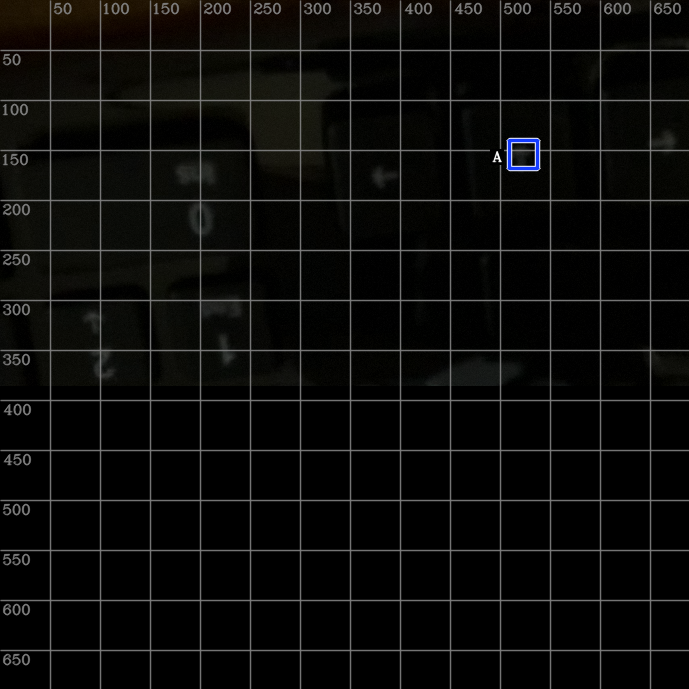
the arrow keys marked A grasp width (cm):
1.5
